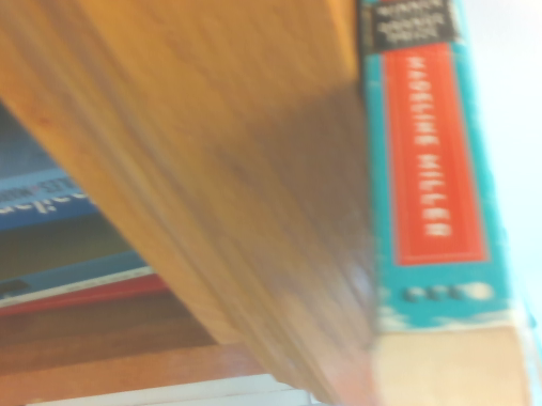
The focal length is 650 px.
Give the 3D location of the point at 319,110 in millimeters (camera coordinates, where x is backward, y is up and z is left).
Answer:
(-160, 23, -12)

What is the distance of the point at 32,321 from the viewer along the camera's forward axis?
37.5 cm

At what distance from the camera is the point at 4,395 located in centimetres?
35.3

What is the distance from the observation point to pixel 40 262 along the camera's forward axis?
0.36m

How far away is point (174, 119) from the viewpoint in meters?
0.17

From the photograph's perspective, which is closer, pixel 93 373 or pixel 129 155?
pixel 129 155

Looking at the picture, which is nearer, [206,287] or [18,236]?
[206,287]

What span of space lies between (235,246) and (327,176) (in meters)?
0.05

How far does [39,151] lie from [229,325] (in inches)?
4.79

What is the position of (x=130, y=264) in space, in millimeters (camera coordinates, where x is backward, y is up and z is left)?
(-351, -33, 75)

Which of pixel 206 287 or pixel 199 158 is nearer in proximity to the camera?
pixel 199 158

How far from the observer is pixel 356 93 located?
6.05 inches

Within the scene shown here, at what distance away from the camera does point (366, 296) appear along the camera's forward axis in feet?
0.74

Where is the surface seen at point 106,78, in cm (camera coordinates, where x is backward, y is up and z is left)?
(-16.6, 3.2, 4.2)

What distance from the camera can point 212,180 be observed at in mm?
189

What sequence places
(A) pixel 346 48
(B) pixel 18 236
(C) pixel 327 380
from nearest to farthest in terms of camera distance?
(A) pixel 346 48, (C) pixel 327 380, (B) pixel 18 236

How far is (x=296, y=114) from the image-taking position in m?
0.16

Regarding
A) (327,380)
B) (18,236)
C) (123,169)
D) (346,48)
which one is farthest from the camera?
(18,236)

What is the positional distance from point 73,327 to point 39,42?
0.22 m

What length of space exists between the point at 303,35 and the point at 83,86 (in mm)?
65

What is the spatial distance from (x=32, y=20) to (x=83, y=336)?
8.70 inches

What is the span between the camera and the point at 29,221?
36.5 centimetres
